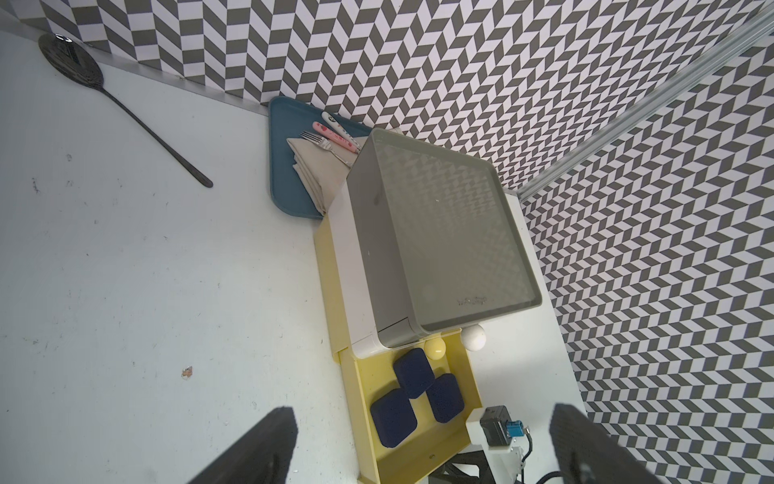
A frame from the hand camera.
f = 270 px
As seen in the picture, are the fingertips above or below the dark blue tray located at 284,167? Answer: The fingertips appear below the dark blue tray located at 284,167 in the picture.
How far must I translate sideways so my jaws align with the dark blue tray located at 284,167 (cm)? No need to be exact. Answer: It's 20 cm to the left.
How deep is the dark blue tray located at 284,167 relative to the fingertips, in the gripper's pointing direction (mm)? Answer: It's 390 mm.
